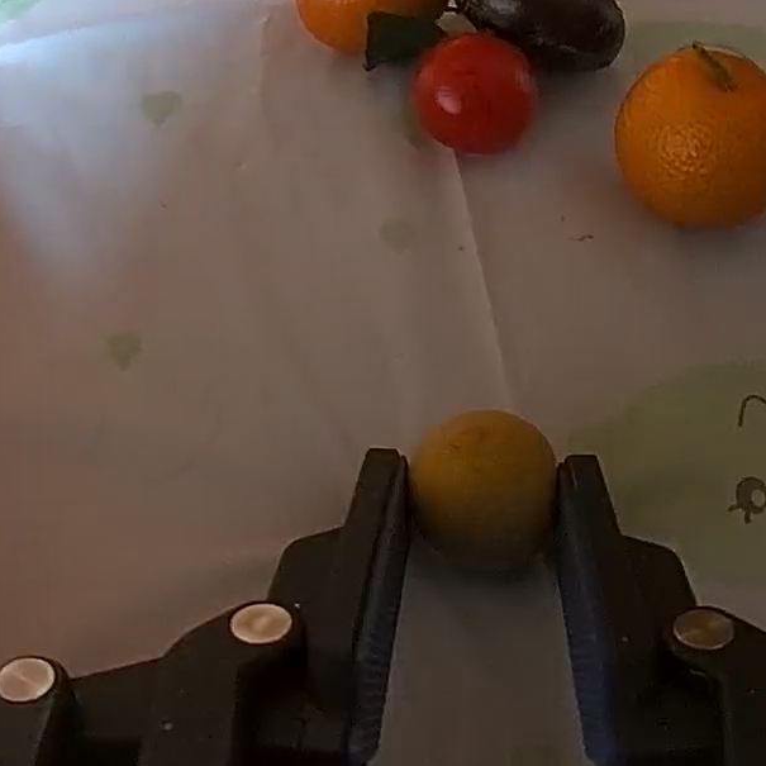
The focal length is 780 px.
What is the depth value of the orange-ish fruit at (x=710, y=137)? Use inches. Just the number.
6
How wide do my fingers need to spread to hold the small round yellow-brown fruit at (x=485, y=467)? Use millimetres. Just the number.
21
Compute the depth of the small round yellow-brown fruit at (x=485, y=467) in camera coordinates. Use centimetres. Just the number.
11
